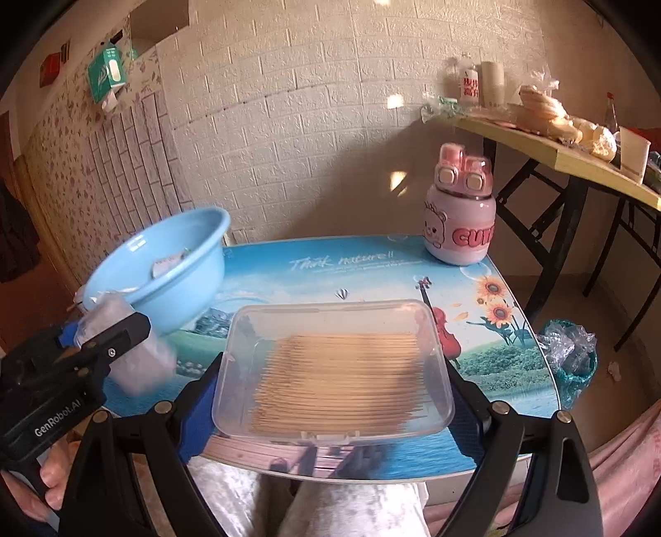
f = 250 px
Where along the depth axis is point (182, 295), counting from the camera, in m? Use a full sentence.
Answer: Point (182, 295) lies at roughly 0.254 meters from the camera.
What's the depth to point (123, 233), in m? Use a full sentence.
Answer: From where the picture was taken, point (123, 233) is about 0.984 meters away.
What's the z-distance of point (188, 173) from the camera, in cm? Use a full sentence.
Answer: Relative to the camera, point (188, 173) sits at a depth of 79.1 centimeters.
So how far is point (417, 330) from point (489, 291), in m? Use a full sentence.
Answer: Point (417, 330) and point (489, 291) are 0.241 meters apart.
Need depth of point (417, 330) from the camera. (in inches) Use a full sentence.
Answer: The estimated depth of point (417, 330) from the camera is 4.2 inches.
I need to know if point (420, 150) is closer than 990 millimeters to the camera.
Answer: Yes
